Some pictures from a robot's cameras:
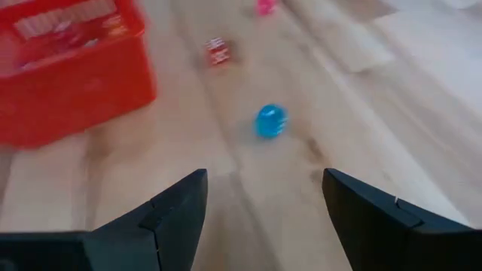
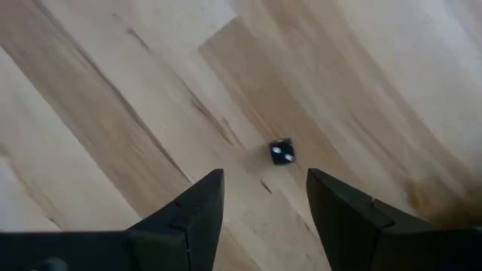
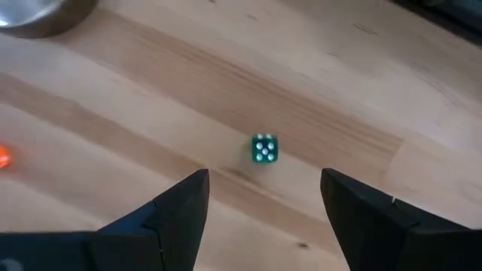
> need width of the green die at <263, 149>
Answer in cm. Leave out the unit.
1.6
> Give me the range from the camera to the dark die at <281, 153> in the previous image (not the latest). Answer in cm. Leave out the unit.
14.8
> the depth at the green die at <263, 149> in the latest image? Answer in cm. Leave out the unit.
14.4
